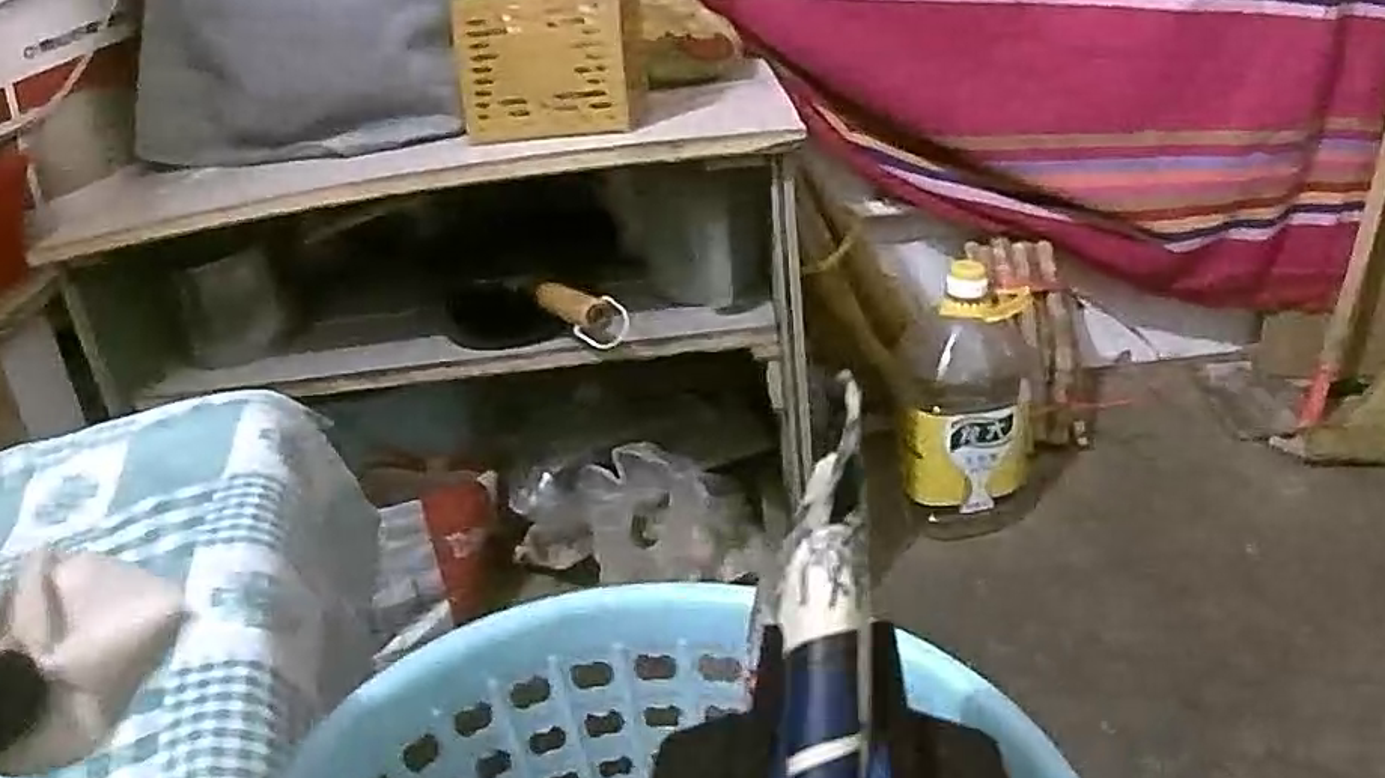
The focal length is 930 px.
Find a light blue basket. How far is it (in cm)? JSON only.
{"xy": [530, 720], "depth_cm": 30.8}
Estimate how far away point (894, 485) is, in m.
1.201
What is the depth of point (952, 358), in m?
1.059
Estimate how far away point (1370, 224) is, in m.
1.207
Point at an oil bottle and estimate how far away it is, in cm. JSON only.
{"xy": [965, 434], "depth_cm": 105.7}
